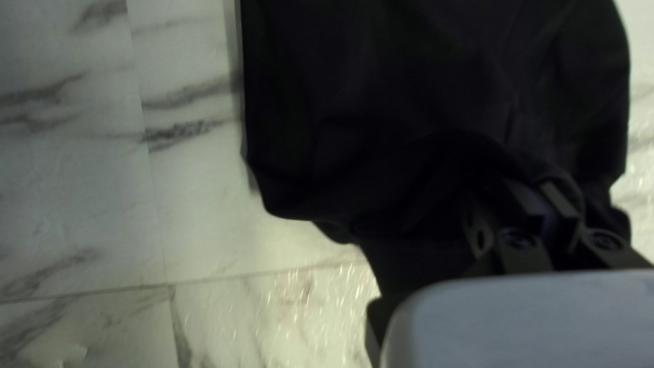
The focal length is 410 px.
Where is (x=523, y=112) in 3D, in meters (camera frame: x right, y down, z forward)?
(0.128, -0.046, 0.267)

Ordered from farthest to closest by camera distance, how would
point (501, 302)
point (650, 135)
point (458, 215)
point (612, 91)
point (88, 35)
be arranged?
point (650, 135) → point (612, 91) → point (88, 35) → point (458, 215) → point (501, 302)

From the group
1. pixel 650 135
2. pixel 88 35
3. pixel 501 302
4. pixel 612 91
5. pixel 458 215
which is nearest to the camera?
pixel 501 302

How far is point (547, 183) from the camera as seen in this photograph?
12.8cm

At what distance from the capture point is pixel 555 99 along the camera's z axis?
0.273 meters

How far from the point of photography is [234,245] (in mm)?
282

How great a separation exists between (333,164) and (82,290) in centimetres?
18.5

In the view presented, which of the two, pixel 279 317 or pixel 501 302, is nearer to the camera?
pixel 501 302

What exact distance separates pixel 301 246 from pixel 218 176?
0.243ft

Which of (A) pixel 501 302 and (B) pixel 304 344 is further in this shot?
(B) pixel 304 344

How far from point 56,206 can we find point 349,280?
7.80 inches

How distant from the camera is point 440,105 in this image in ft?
0.828

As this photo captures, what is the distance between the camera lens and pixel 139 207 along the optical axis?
0.267 metres

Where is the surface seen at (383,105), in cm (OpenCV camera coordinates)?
(3.5, -4.8, 25.3)

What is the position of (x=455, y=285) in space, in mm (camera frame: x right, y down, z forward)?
(24, 19, 76)

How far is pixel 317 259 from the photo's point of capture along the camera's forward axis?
0.961 feet

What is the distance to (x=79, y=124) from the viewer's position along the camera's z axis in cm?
25.2

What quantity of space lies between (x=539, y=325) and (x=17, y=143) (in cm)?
28.9

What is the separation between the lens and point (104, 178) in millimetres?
261

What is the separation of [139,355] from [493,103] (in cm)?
28.8

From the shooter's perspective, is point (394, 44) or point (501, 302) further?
point (394, 44)

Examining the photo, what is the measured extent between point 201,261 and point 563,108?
26.5 cm

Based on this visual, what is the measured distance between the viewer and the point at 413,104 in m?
0.254
